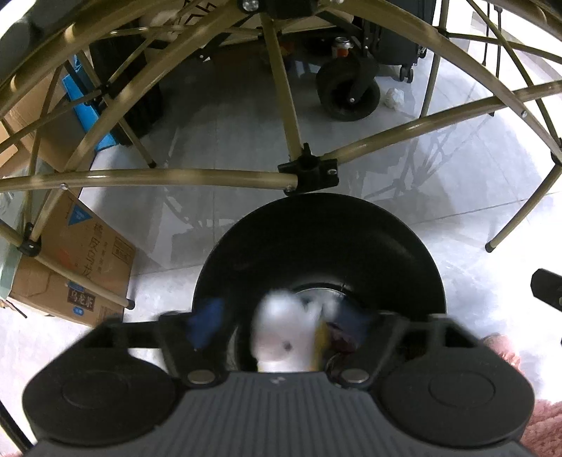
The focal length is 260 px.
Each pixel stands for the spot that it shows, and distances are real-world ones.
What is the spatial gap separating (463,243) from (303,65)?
86.9 cm

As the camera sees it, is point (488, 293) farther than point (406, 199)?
No

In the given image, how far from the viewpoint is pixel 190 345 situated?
75mm

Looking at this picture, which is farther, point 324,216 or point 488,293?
point 488,293

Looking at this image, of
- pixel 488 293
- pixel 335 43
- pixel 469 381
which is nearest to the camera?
pixel 469 381

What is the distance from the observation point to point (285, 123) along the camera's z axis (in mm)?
234

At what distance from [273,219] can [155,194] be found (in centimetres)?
55.4

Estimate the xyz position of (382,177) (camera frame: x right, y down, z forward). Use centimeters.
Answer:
(25.2, -14.2, 59.6)

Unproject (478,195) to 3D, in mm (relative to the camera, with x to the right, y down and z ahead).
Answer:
(521, -105, 533)

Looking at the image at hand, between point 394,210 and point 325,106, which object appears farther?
point 325,106

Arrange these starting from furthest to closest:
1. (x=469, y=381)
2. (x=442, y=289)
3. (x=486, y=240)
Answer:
(x=486, y=240), (x=442, y=289), (x=469, y=381)

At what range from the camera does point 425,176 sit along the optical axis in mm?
580

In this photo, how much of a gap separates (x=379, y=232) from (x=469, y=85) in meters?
1.084

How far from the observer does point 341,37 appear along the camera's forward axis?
0.636 metres

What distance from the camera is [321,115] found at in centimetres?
72.1

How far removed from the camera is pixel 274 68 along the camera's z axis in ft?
0.795

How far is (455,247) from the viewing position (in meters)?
0.487

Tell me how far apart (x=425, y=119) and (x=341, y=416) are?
0.221 m

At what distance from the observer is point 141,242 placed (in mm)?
614

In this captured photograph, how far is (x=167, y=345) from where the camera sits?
73 mm

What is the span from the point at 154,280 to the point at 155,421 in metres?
0.588

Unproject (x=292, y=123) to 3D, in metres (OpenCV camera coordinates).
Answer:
(0.012, -0.105, 0.232)

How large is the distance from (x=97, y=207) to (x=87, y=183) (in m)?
0.687
